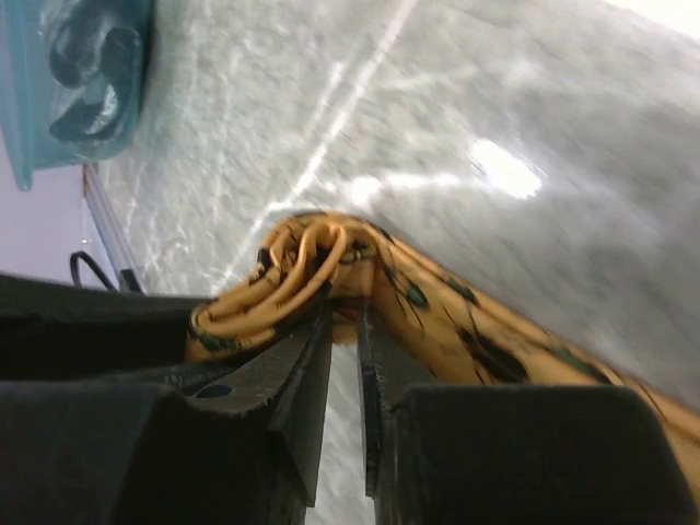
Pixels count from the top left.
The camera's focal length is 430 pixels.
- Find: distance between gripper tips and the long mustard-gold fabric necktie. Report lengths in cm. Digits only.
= 2.4
